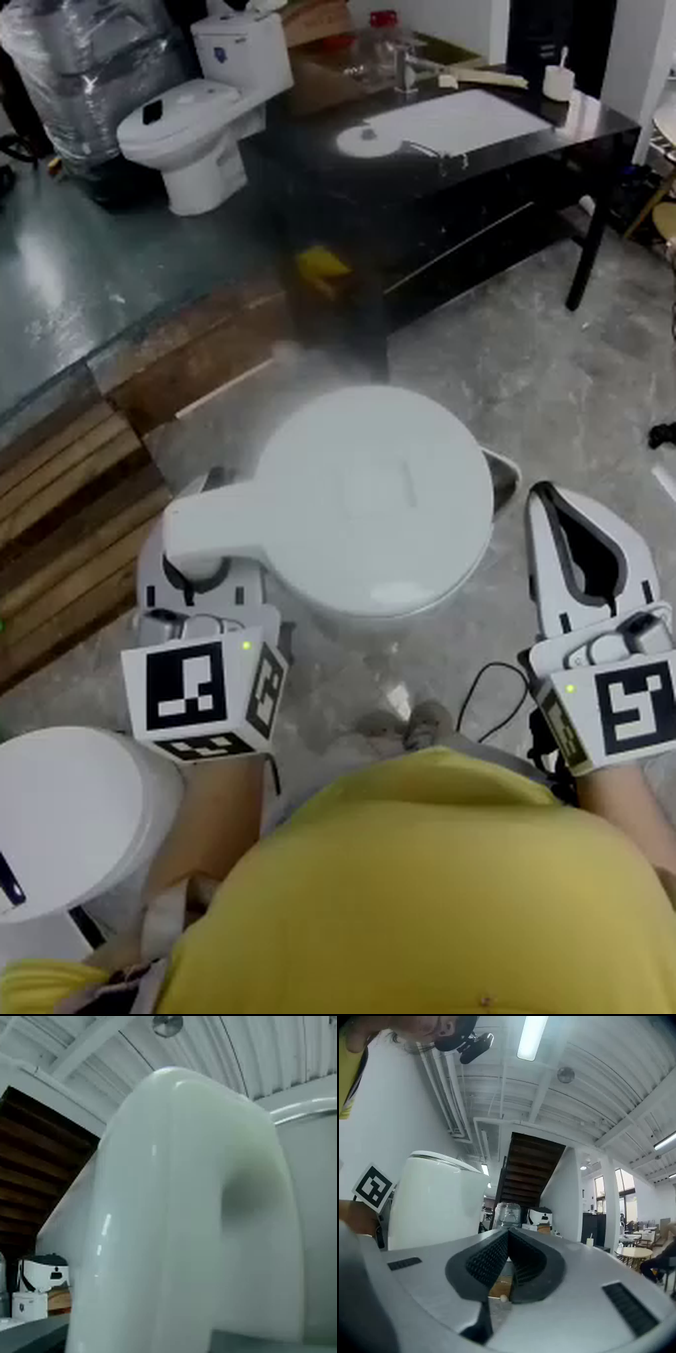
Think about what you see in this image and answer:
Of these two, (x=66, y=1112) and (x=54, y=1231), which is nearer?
(x=66, y=1112)

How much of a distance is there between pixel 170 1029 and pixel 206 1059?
0.845m

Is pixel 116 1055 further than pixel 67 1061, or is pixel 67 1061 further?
pixel 116 1055

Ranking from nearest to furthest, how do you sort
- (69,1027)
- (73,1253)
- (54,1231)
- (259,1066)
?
(69,1027) < (259,1066) < (73,1253) < (54,1231)

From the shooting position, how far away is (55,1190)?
2424 mm

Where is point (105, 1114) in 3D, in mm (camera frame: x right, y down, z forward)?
(-632, -771, 2021)

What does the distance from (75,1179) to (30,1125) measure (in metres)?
1.067

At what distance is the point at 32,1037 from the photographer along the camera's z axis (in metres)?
1.202

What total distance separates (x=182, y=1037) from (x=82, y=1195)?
6.968 feet

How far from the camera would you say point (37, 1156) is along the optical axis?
80.23 inches

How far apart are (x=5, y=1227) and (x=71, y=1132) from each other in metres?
1.718

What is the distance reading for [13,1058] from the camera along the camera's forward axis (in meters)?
1.078

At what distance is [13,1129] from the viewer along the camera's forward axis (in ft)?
5.336

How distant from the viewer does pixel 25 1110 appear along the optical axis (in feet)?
5.198

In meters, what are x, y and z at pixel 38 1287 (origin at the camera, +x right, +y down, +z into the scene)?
(-1.277, 1.066, 1.557)

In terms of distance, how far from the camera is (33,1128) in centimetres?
183.7

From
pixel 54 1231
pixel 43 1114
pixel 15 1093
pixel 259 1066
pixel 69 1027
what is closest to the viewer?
pixel 69 1027

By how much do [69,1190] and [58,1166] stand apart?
1.594ft

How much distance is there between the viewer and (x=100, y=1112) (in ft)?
6.402

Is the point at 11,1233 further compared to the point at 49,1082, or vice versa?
the point at 11,1233

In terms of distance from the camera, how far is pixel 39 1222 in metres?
2.491

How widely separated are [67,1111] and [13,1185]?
122.9cm

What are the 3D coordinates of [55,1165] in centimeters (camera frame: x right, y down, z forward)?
(-141.9, -28.0, 227.7)
